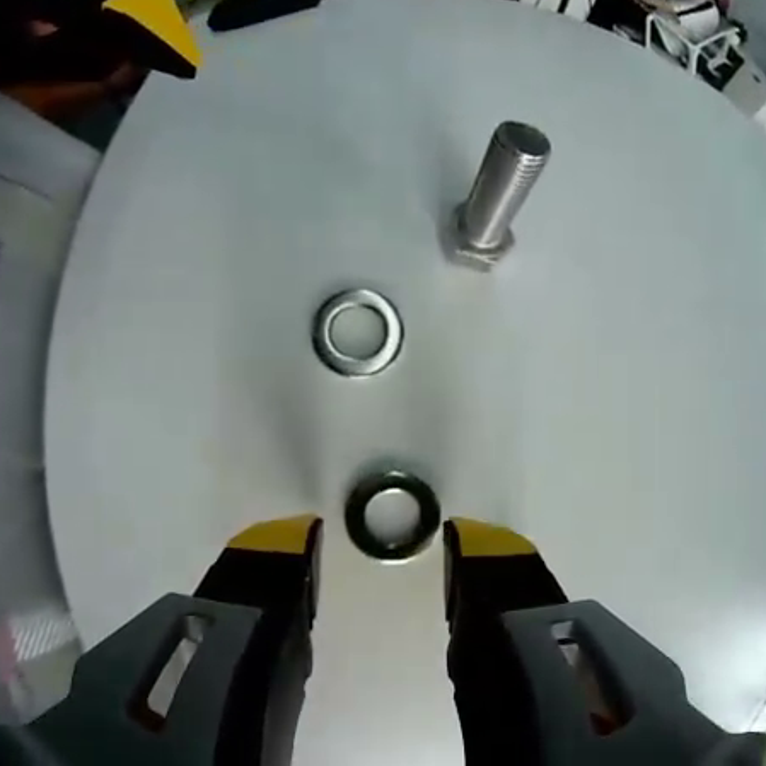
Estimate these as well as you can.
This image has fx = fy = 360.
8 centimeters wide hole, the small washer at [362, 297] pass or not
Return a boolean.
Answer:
True
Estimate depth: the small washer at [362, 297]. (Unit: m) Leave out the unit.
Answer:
0.142
